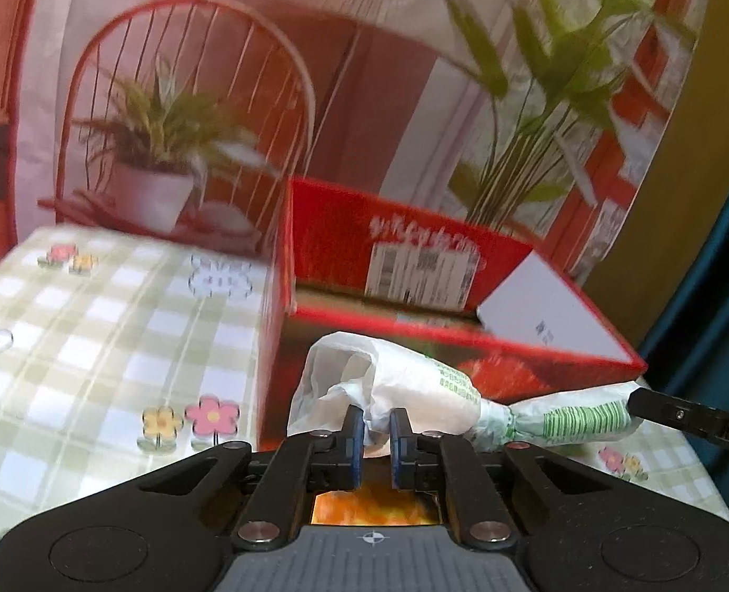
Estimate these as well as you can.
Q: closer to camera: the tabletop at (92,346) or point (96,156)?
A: It's the tabletop at (92,346).
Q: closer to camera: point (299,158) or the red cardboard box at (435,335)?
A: It's the red cardboard box at (435,335).
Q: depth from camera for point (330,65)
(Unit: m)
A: Depth: 0.415 metres.
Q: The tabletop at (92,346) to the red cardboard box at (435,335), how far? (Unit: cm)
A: Approximately 26.7 centimetres.
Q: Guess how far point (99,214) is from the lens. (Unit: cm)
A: Depth: 49.0 centimetres.
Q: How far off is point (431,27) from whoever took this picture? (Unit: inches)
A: The camera is 15.5 inches from point (431,27).
